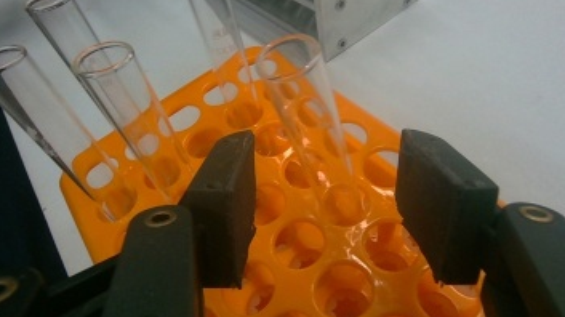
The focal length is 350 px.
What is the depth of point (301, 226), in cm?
12.8
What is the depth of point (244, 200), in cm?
8.7
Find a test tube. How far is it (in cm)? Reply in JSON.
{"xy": [4, 71], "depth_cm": 9.7}
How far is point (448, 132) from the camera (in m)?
0.20
